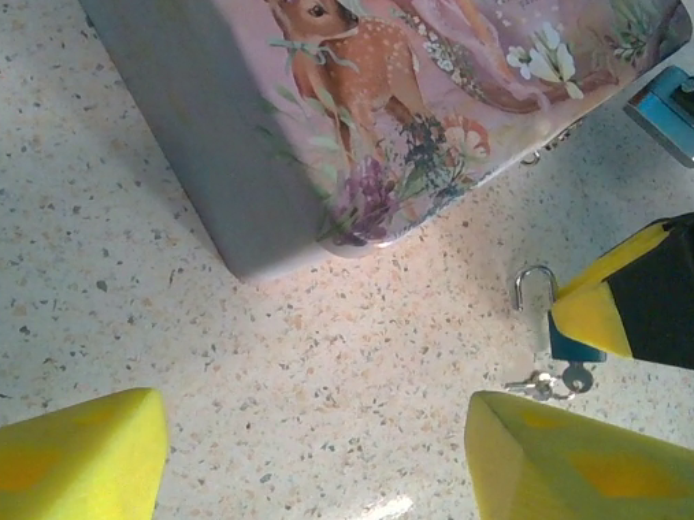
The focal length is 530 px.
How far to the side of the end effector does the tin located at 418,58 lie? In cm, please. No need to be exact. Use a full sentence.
Taken left-right from the claw, the tin located at 418,58 is located 3 cm to the right.
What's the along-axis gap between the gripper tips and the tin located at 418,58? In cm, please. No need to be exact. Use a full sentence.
The approach-axis offset between the TCP and the tin located at 418,58 is 10 cm.
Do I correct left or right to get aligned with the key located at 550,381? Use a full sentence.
Horizontally, the key located at 550,381 is offset from the gripper to the right.
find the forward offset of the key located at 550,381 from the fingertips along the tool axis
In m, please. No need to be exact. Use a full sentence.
Along where the gripper points, the separation between its tips and the key located at 550,381 is 0.14 m.
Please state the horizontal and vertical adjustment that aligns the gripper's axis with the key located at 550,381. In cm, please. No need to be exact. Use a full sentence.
The sideways and vertical offset from the gripper's axis to the key located at 550,381 is 12 cm to the right and 13 cm down.
